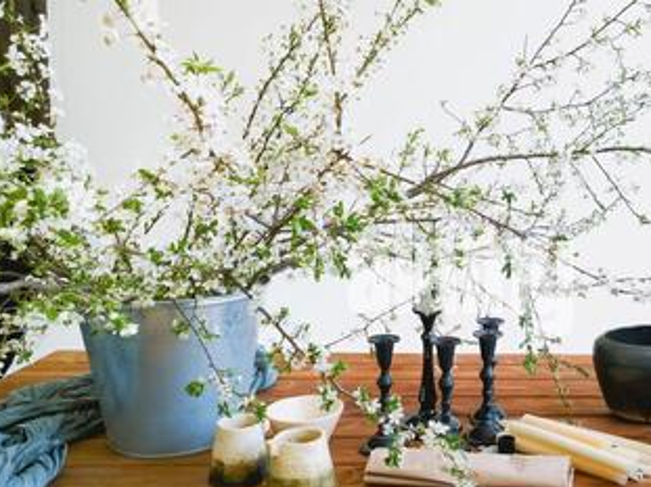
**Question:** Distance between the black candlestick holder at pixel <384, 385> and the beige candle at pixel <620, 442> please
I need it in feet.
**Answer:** 1.2 feet

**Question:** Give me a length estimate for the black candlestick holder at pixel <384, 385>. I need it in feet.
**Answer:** 0.6 feet

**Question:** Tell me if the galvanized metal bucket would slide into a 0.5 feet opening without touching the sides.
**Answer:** no

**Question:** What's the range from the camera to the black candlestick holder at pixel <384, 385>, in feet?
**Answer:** 5.4 feet

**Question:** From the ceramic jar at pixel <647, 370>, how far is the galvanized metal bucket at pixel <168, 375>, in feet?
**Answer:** 2.4 feet

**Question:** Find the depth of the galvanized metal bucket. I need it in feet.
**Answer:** 5.1 feet

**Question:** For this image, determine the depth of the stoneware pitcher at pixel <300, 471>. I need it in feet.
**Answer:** 4.7 feet

